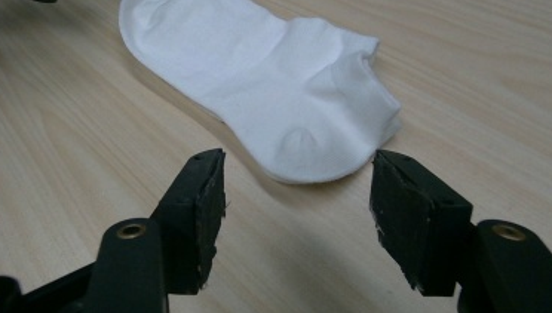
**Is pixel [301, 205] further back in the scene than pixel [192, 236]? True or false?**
true

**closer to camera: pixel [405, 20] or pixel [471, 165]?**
pixel [471, 165]

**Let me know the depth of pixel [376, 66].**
approximately 0.182 m

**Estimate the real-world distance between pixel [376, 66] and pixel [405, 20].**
approximately 0.045 m

